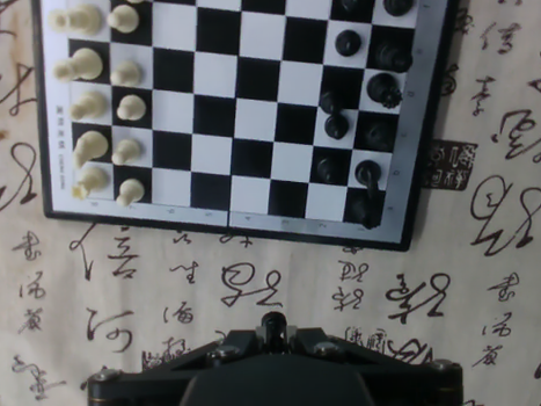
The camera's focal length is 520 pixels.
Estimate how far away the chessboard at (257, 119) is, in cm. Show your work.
Real size ~ 22.0 cm
Edges: (39, 119), (433, 119)
Size in pixels = 433 - 39 = 394 px
Depth = focal length * real size / size in pixels = 520 * 22.0 / 394 = 29.0 cm
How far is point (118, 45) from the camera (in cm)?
27.8
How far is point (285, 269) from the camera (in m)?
0.336
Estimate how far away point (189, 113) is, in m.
0.289
